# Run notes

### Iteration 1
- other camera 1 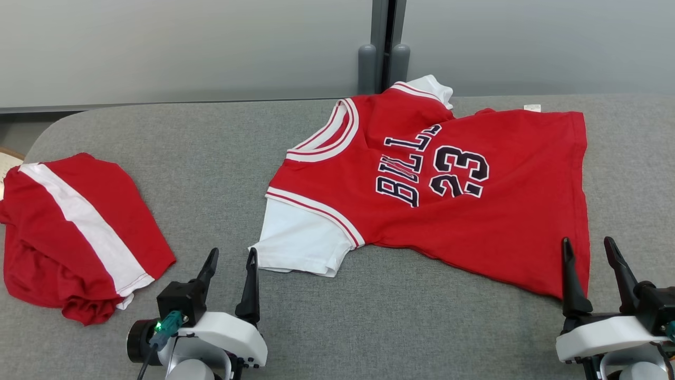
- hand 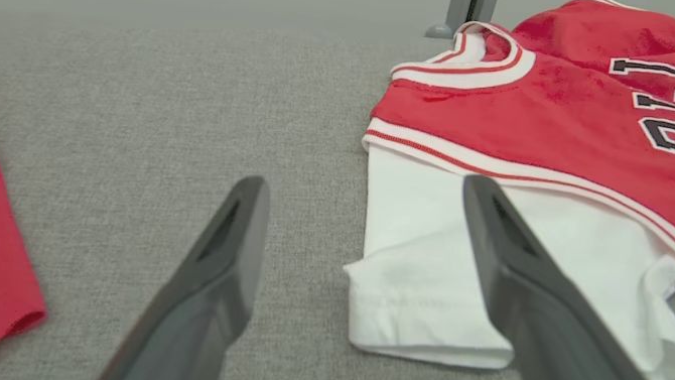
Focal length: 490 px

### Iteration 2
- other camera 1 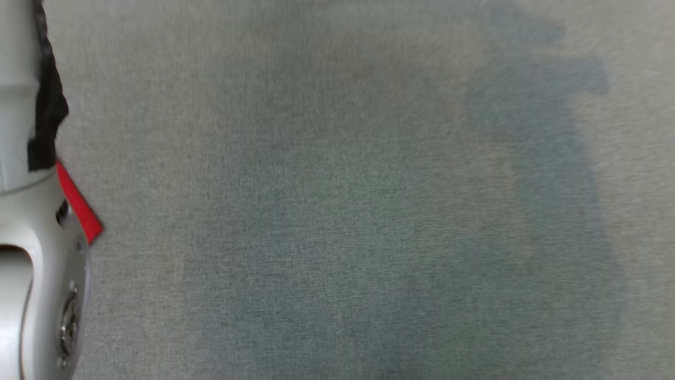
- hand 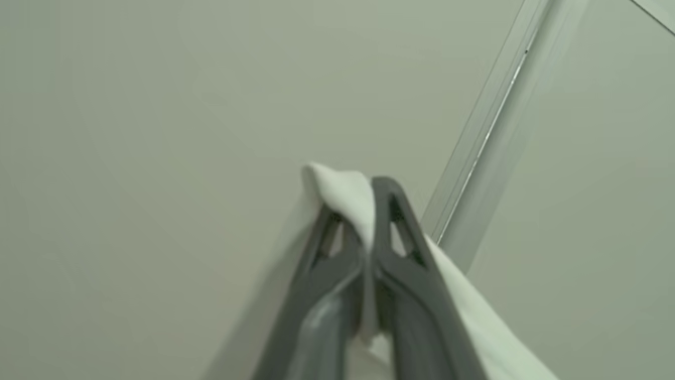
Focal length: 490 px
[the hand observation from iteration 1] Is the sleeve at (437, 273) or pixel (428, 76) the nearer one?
the sleeve at (437, 273)
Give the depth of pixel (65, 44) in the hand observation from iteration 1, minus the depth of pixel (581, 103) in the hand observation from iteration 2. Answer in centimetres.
-19.3 cm
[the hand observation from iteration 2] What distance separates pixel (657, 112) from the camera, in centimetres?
around 54.3 cm
